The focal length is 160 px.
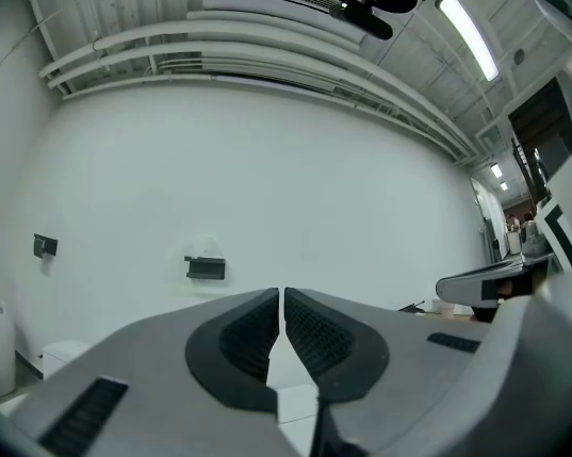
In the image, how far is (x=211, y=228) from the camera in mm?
766

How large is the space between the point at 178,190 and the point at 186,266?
16.26 inches

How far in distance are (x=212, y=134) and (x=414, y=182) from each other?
75.23 inches

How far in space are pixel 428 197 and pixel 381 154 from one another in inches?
29.09

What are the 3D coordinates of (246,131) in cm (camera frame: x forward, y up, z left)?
(96.8, 66.5, 27.2)

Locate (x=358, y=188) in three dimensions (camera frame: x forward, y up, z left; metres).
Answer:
(1.104, 0.292, -0.537)

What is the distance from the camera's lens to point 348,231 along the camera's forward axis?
981mm

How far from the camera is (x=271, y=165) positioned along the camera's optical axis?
94.8 cm

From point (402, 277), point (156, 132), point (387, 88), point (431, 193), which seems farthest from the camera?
point (431, 193)

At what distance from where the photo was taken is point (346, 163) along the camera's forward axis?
3.734ft

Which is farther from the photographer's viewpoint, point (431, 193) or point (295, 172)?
point (431, 193)

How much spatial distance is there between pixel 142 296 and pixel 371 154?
1.896 m

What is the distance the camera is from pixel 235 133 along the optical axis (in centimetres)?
93.9

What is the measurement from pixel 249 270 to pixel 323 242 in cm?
43.3

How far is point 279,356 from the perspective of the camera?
0.701 m

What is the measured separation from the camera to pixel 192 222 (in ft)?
2.445

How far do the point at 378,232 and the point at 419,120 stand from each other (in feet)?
6.008

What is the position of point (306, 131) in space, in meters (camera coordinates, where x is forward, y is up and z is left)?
(1.114, 0.755, -0.162)

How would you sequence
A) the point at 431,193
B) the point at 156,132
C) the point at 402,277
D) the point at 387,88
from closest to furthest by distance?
the point at 156,132 < the point at 402,277 < the point at 387,88 < the point at 431,193

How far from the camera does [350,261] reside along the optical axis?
933 millimetres

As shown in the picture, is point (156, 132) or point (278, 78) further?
point (278, 78)

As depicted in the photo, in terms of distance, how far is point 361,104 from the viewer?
50.98 inches
